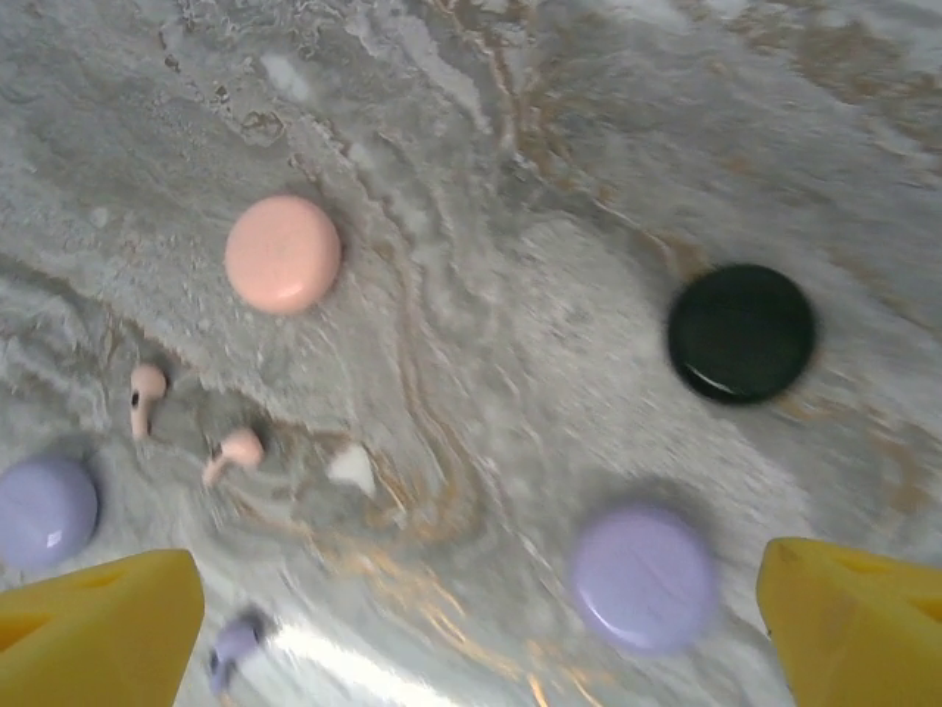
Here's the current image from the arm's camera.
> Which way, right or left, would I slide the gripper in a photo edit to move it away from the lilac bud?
right
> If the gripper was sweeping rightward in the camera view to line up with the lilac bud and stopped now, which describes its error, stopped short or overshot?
overshot
